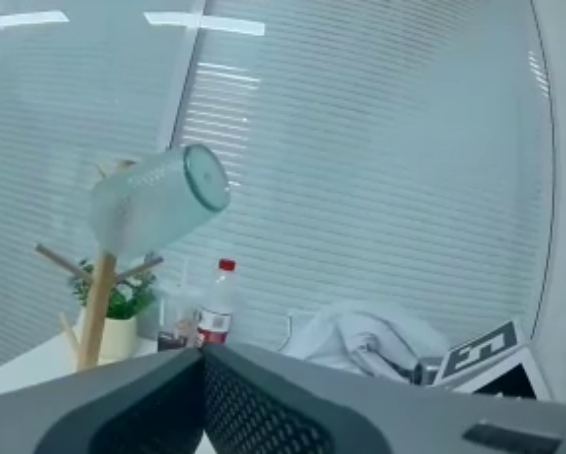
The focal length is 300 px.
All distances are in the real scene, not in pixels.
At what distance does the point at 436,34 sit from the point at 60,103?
1.06 metres

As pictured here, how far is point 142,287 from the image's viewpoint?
1.793 feet

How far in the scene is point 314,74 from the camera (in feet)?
2.24

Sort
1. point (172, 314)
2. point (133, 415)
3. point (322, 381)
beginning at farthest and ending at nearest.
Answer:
point (172, 314), point (322, 381), point (133, 415)

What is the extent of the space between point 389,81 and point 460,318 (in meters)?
0.62

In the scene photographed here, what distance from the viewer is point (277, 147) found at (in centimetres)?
67.2

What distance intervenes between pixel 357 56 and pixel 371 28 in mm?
104

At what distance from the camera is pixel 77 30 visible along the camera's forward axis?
58.5cm

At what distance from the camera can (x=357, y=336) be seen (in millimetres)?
524

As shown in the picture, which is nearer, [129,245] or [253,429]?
[253,429]

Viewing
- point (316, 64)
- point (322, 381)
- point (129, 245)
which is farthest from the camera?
point (316, 64)

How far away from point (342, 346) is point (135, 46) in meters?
0.83

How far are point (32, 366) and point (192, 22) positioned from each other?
32.34 inches

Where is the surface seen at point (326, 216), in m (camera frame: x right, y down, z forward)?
(0.099, -0.024, 0.689)

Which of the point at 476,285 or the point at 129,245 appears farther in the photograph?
the point at 476,285

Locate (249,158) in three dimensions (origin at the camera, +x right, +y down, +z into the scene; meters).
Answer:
(-0.073, -0.155, 0.664)

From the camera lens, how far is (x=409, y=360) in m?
0.52

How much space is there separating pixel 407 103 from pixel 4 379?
3.231ft

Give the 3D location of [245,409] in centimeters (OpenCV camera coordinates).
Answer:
(-0.9, 5.3, 8.0)

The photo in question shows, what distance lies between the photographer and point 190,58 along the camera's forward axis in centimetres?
62.3

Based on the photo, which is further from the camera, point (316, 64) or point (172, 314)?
point (316, 64)

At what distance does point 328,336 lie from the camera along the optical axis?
1.895 ft

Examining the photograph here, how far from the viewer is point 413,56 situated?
2.364ft
